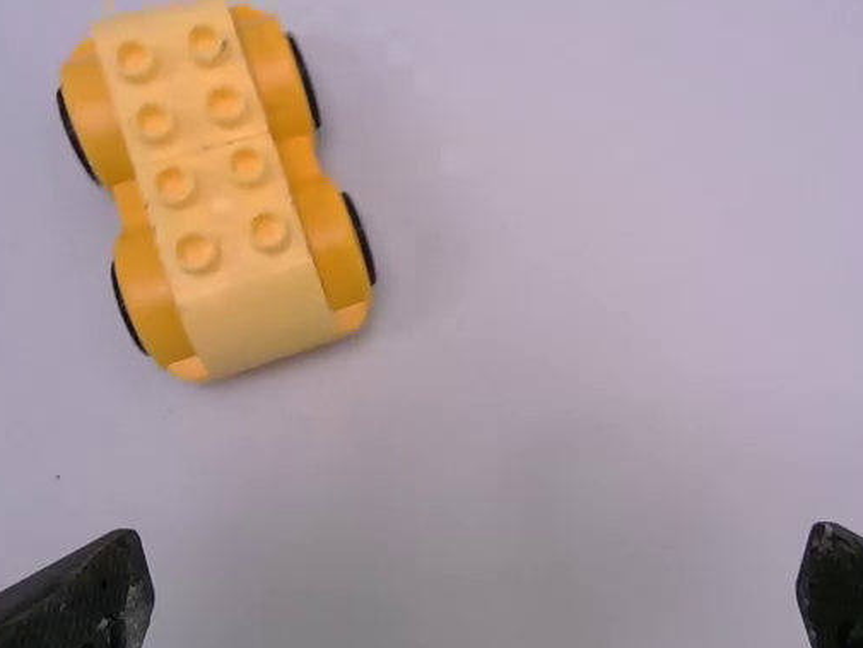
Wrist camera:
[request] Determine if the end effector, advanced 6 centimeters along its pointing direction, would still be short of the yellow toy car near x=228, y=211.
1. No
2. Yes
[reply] 2.
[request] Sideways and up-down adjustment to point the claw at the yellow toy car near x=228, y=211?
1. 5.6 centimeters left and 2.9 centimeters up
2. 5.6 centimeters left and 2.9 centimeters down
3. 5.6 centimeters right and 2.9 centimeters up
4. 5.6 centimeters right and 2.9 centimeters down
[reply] 1.
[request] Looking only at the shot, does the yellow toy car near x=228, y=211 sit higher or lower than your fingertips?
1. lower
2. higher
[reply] 2.
